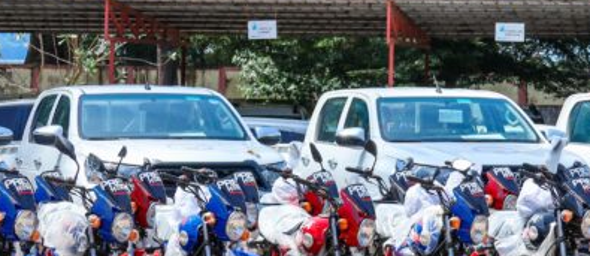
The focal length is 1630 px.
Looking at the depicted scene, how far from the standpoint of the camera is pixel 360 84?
3056 cm

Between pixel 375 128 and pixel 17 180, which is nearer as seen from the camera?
pixel 17 180

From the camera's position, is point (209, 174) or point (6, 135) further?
point (6, 135)

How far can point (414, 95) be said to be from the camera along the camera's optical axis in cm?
1475

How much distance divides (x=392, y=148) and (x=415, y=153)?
264 mm

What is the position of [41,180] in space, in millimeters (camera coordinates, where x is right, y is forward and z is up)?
(-1632, 10528, -336)

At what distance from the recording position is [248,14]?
24.0 metres

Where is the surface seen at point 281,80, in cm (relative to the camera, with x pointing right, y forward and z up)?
(-27, 3244, 95)

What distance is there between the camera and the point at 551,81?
30.9 metres

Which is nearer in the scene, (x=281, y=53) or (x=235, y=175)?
(x=235, y=175)

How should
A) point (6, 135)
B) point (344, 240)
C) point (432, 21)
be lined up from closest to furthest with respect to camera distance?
point (344, 240) → point (6, 135) → point (432, 21)

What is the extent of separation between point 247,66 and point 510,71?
21.7 ft

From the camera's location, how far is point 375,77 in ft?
99.5

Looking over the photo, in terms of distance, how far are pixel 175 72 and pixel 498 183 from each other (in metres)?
29.4

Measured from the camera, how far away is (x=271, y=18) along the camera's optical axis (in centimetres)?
2442

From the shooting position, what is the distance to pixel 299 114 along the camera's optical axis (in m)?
25.0

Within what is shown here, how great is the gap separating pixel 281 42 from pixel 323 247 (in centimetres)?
2152

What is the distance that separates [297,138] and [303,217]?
34.1 ft

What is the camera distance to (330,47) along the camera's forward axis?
30549mm

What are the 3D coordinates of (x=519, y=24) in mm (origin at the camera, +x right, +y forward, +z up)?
(3100, 22447, 1427)

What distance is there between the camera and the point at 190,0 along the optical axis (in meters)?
22.0

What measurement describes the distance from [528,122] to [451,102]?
2.35 ft

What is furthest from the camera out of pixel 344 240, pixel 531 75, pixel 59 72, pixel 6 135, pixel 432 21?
pixel 59 72
